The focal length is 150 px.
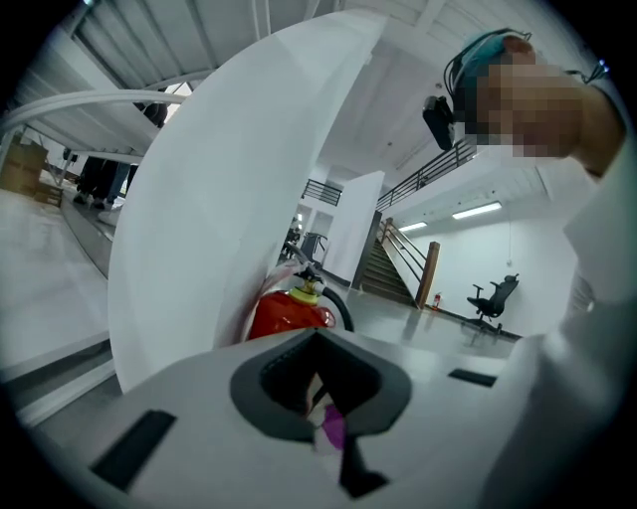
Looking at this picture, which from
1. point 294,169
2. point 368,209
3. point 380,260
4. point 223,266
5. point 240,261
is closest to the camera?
point 223,266

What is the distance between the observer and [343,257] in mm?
2802

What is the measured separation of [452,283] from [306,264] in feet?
13.222

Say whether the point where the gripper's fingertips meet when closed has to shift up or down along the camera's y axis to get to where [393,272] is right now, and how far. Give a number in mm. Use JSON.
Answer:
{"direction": "down", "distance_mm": 391}

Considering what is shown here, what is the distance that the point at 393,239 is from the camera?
413.6cm

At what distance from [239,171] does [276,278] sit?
6.91 inches

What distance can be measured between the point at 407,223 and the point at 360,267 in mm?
3390

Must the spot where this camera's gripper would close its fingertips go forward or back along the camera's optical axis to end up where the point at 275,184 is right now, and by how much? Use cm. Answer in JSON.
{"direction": "forward", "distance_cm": 6.1}

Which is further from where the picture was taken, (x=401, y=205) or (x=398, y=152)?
(x=398, y=152)

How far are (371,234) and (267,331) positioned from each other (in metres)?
2.376

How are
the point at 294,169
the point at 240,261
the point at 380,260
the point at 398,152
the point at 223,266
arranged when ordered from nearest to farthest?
the point at 223,266 < the point at 240,261 < the point at 294,169 < the point at 380,260 < the point at 398,152

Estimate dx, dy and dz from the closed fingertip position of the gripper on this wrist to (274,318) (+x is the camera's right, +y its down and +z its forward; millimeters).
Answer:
(-66, 35, 78)

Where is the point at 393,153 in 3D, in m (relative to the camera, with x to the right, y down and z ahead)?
(3.088, -4.043, 5.045)

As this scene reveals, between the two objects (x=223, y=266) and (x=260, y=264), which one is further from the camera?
(x=260, y=264)

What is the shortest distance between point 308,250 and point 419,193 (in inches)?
131.63

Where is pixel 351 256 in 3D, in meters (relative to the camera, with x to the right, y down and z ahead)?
(0.574, 0.066, 2.459)

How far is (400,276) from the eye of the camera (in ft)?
10.038

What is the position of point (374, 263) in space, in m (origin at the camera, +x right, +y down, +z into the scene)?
(1.232, 0.236, 3.102)

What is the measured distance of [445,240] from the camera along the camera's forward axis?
3194 mm

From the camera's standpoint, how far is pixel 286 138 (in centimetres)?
14.1

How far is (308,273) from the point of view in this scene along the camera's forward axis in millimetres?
232

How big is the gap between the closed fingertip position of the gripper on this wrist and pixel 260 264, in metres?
0.156

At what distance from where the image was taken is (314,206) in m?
5.719

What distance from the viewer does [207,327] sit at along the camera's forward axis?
0.366 ft

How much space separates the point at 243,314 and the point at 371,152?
278.47 inches

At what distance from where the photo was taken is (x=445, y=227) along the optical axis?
3262 mm

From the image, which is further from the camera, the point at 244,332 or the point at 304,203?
the point at 304,203
